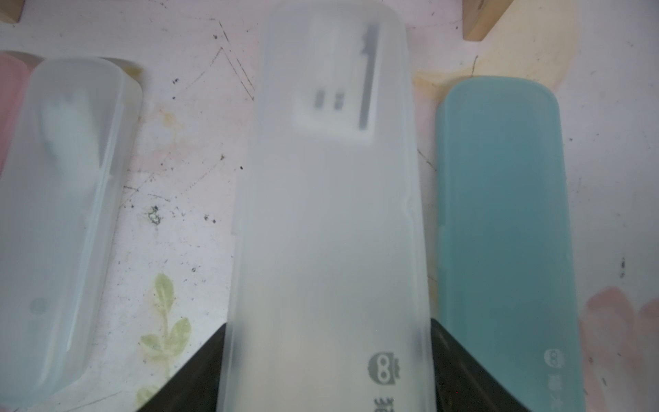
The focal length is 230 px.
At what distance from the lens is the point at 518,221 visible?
5.62 inches

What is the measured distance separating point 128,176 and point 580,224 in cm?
32.7

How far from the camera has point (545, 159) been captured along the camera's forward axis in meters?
0.147

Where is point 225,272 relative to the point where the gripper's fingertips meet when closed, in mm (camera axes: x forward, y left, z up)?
(67, 71, 5)

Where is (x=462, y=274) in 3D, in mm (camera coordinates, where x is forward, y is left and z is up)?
(140, -83, -42)

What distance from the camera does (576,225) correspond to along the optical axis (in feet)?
0.518

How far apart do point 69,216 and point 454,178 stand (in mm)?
258

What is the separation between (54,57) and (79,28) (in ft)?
0.101

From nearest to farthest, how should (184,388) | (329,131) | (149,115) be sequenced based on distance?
(184,388), (329,131), (149,115)

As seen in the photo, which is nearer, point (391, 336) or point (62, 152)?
point (391, 336)

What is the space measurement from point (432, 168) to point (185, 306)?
19.6 centimetres

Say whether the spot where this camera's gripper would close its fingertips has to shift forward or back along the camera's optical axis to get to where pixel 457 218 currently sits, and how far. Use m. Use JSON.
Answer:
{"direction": "forward", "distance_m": 0.050}

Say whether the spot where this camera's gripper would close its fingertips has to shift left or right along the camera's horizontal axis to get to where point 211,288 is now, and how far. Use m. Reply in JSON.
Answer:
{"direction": "left", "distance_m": 0.080}

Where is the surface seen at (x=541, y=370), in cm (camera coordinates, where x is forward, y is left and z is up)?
(12.9, -12.0, -8.8)

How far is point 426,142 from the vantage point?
0.170 meters

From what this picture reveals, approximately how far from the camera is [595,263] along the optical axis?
6.05 inches

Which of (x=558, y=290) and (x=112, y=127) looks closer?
(x=558, y=290)

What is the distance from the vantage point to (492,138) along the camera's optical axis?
0.495ft

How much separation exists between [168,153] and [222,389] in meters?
0.162

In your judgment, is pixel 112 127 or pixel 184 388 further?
pixel 112 127

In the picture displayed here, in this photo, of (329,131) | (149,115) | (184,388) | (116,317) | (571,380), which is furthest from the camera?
(149,115)

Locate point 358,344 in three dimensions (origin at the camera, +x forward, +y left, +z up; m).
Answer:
(0.080, -0.011, -0.046)

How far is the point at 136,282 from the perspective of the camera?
164 millimetres

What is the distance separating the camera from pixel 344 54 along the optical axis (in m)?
0.115

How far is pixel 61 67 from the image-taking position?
173mm

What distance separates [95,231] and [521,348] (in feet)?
0.905

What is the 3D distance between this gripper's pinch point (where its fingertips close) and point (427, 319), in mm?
39
